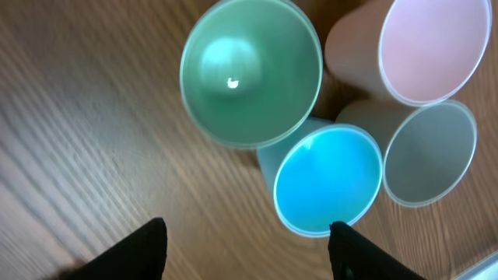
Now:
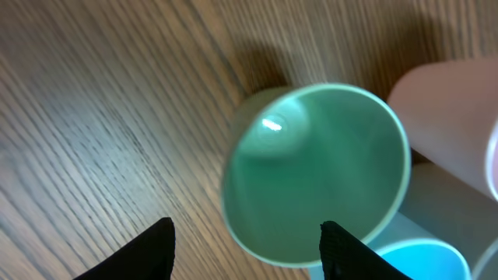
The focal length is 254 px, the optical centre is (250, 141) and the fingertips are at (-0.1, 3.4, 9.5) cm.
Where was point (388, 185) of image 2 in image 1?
[309, 90]
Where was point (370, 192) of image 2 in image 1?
[295, 96]
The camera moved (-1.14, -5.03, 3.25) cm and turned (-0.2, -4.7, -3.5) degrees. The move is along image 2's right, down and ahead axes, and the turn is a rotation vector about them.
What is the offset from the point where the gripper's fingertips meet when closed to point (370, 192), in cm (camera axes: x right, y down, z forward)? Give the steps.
In image 1: (295, 96)
Lens distortion: small
With the camera's turn undone = (295, 96) rotated by (0.2, 4.7, 3.5) degrees = (320, 98)
Disparity in y = 98 - 192 = -94 px
Pixels from centre = 98 - 141 = -43 px
Depth = (focal length × move down - pixels from centre × move ahead) / disparity = (254 × (-5.03) - (-43) × 3.25) / (-94) = (-1277.62 - (-139.75)) / (-94) = -1137.87 / (-94) = 12.1 cm
Right of the camera = (x - centre x) × depth / focal length = (370 - 250) × 12.1 / 254 = 5.7 cm
Down from the camera = (y - centre y) × depth / focal length = (192 - 141) × 12.1 / 254 = 2.4 cm
From the fingertips = (right, down, depth) - fingertips = (5.7, 2.4, 12.1) - (-0.1, 3.4, 9.5) = (5.8, -1.0, 2.6) cm
Would closing now pinch that exact spot? no
